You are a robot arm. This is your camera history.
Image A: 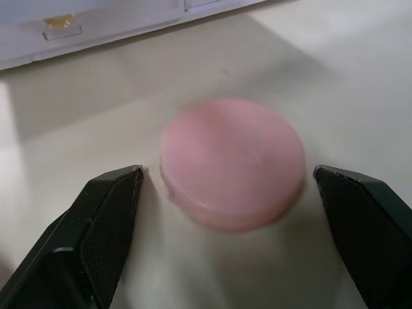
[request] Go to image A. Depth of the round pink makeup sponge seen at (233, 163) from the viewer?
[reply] I'd say 8.8cm.
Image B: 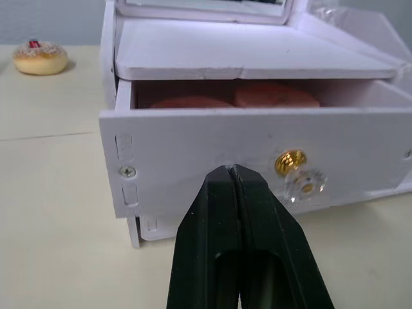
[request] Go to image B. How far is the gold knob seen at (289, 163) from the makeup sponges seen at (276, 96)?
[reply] I'd say 6.5cm.
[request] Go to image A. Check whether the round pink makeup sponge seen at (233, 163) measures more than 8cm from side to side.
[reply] no
